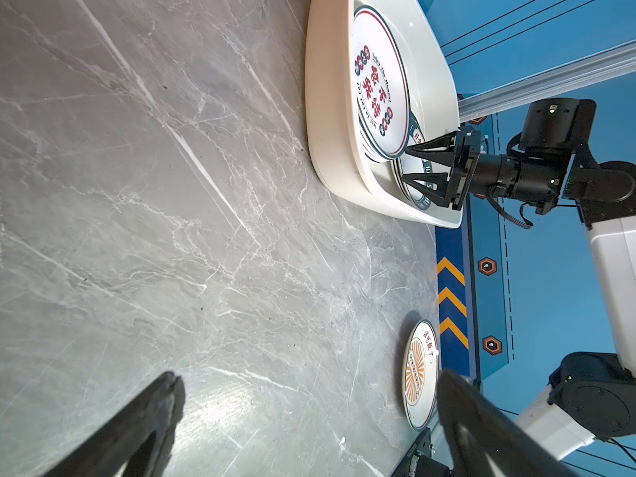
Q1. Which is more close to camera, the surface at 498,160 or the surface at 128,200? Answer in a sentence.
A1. Comparing how far the surface at 498,160 and the surface at 128,200 are from the camera, the nearer is the surface at 128,200.

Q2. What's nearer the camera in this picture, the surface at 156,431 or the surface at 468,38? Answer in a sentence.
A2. Between the surface at 156,431 and the surface at 468,38, the lens is nearest to the surface at 156,431.

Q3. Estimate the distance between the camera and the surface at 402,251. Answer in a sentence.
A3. The camera is separated from the surface at 402,251 by 56.4 centimeters.

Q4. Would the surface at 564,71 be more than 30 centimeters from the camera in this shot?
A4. yep

